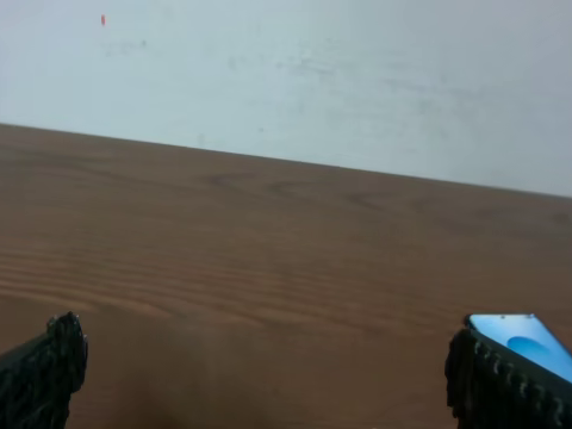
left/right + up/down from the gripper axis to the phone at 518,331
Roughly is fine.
Move 23 centimeters to the right and 17 centimeters down.
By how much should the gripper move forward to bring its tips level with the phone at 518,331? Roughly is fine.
Something like 19 centimeters.
